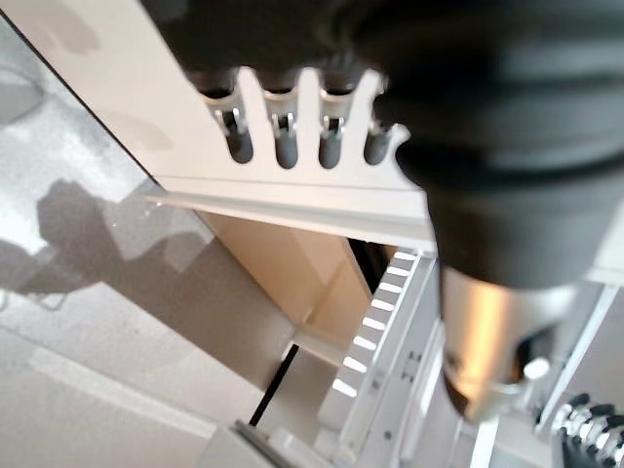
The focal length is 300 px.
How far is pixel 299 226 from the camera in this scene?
0.438 metres

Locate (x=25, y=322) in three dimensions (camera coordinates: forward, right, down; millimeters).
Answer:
(629, -598, 147)

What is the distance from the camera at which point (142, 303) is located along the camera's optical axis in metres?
0.806

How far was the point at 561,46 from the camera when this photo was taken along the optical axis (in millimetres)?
41

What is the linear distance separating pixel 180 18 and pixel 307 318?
1159mm

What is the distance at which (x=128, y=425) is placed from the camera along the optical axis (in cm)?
82.4

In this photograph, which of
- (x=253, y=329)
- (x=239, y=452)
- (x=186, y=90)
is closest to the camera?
(x=239, y=452)

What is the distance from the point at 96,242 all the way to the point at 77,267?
0.066m

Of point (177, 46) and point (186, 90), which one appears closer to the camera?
point (177, 46)

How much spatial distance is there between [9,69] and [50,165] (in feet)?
0.570

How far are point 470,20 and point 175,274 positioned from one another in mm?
928

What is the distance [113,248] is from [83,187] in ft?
0.483

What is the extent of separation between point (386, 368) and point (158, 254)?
2.292 ft

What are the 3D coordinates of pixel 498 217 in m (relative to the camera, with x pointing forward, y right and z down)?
(0.057, 0.033, -0.006)

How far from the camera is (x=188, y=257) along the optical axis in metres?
0.886

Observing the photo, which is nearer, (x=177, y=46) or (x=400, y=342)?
(x=177, y=46)

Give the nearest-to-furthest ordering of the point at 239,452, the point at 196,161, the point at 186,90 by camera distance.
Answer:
the point at 239,452
the point at 186,90
the point at 196,161

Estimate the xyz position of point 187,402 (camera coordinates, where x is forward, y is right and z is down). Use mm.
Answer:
(960, -406, 472)

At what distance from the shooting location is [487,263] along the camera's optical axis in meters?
0.064

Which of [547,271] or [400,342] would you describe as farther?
[400,342]

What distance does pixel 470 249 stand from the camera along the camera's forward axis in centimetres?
6.4

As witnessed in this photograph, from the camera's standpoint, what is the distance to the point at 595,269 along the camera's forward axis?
0.828 ft

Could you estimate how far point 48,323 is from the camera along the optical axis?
0.658m
